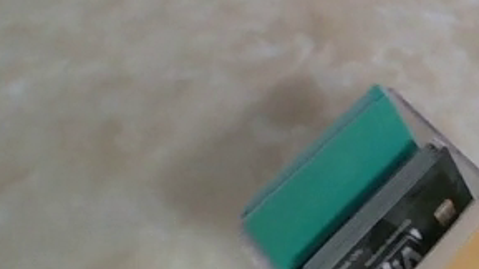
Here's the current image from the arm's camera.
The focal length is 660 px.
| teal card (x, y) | [332, 180] |
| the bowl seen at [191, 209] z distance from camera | not found |
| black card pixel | [393, 243] |
